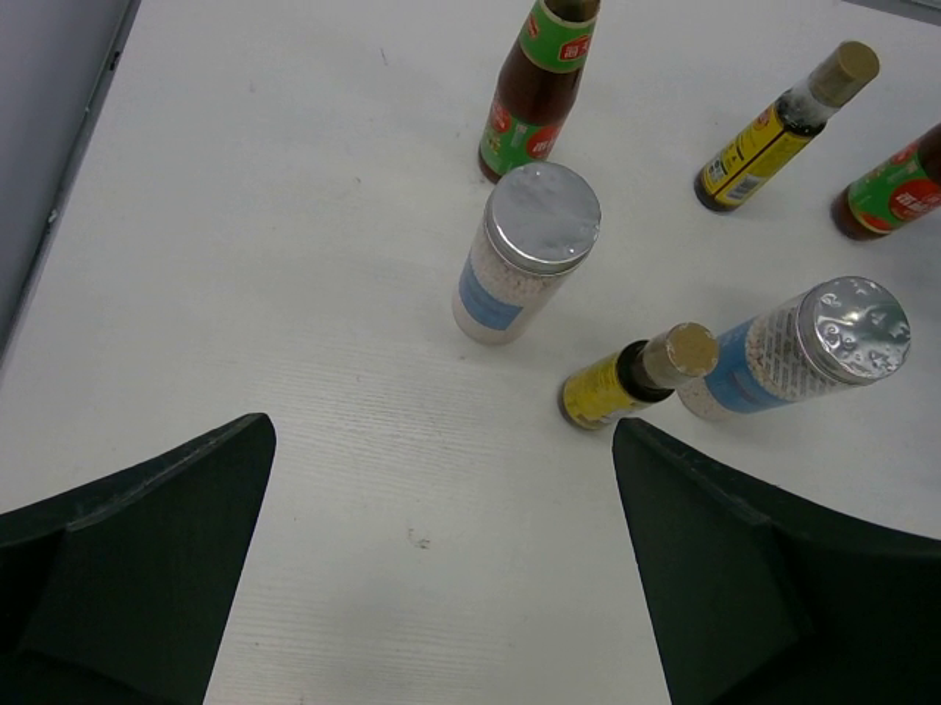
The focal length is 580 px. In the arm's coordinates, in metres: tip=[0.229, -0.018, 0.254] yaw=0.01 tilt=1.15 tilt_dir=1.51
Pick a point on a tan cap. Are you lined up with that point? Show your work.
Tan cap: pixel (850, 66)
Going straight down, the gripper lands at: (399, 482)
Offset right in the image ≈ 0.247 m
Offset up in the image ≈ 0.234 m
Image right, in the arm's axes = (cos(yaw), sin(yaw)) = (cos(0.01), sin(0.01)) = (1.000, 0.010)
Image up, in the arm's axes = (-sin(yaw), cos(yaw)) = (-0.010, 1.000)
Move = offset right × image right + offset up × image up = 0.247 × (1.000, 0.010) + 0.234 × (-0.010, 1.000) = (0.245, 0.236) m
New position = tip + move = (0.229, -0.018) + (0.245, 0.236) = (0.474, 0.218) m
Length of the move = √(0.245² + 0.236²) = 0.340 m
Lined up (within 0.02 m)? 0.340 ≥ 0.02, so no
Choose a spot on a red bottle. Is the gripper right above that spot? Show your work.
Red bottle: pixel (540, 74)
Going straight down, the gripper lands at: (399, 482)
Offset right in the image ≈ 0.066 m
Offset up in the image ≈ 0.221 m
Image right, in the arm's axes = (cos(yaw), sin(yaw)) = (cos(0.01), sin(0.01)) = (1.000, 0.010)
Image up, in the arm's axes = (-sin(yaw), cos(yaw)) = (-0.010, 1.000)
Move = offset right × image right + offset up × image up = 0.066 × (1.000, 0.010) + 0.221 × (-0.010, 1.000) = (0.064, 0.222) m
New position = tip + move = (0.229, -0.018) + (0.064, 0.222) = (0.293, 0.204) m
Length of the move = √(0.064² + 0.222²) = 0.231 m
Lined up (within 0.02 m)? 0.231 ≥ 0.02, so no
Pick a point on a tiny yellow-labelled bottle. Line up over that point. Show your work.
Tiny yellow-labelled bottle: pixel (635, 378)
Going straight down, the gripper lands at: (399, 482)
Offset right in the image ≈ 0.119 m
Offset up in the image ≈ 0.050 m
Image right, in the arm's axes = (cos(yaw), sin(yaw)) = (cos(0.01), sin(0.01)) = (1.000, 0.010)
Image up, in the arm's axes = (-sin(yaw), cos(yaw)) = (-0.010, 1.000)
Move = offset right × image right + offset up × image up = 0.119 × (1.000, 0.010) + 0.050 × (-0.010, 1.000) = (0.118, 0.051) m
New position = tip + move = (0.229, -0.018) + (0.118, 0.051) = (0.347, 0.033) m
Length of the move = √(0.118² + 0.051²) = 0.129 m
Lined up before the move (within 0.02 m)? 0.129 ≥ 0.02, so no
